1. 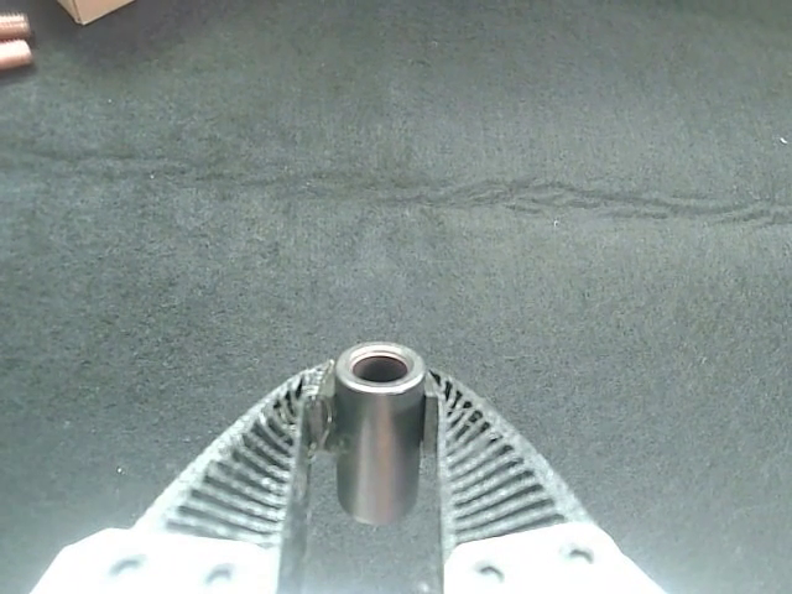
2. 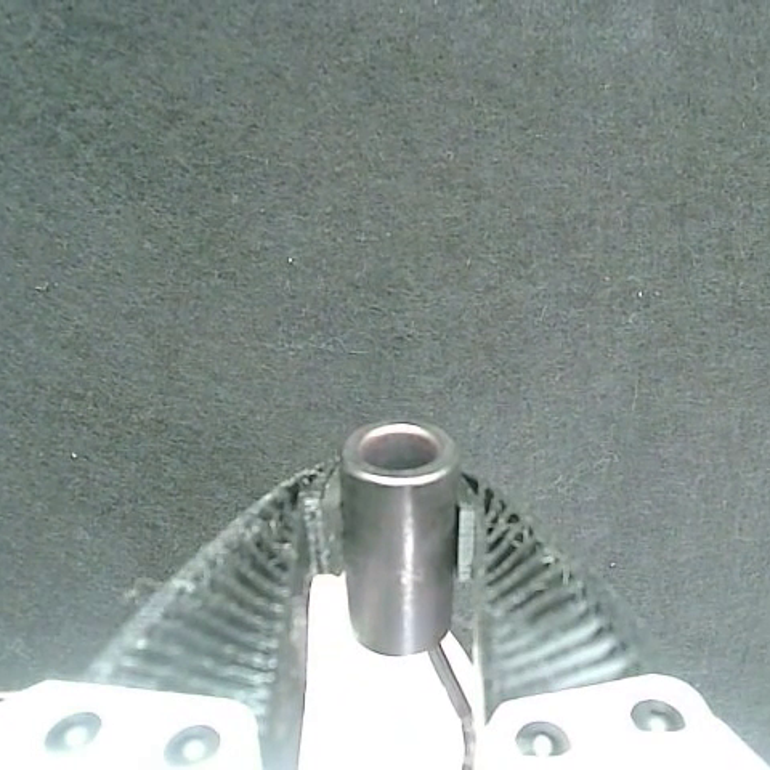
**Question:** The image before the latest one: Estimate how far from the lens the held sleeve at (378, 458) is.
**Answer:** 123 millimeters

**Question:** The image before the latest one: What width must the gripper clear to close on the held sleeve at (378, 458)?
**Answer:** 20 millimeters

